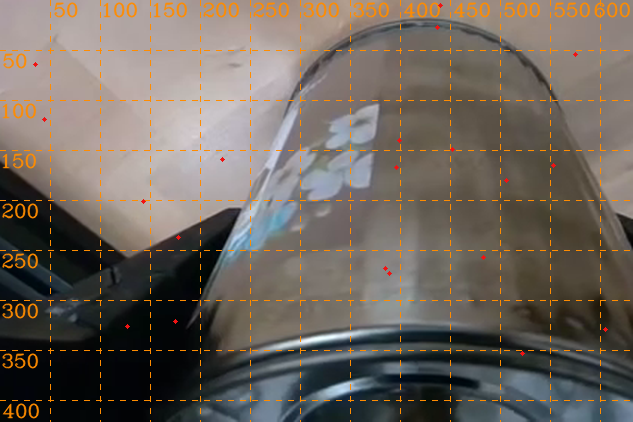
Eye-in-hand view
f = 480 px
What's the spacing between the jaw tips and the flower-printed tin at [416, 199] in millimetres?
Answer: approx 39mm
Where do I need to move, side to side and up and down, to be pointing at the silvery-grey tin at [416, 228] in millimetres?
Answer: Translate 4mm left and 23mm up.
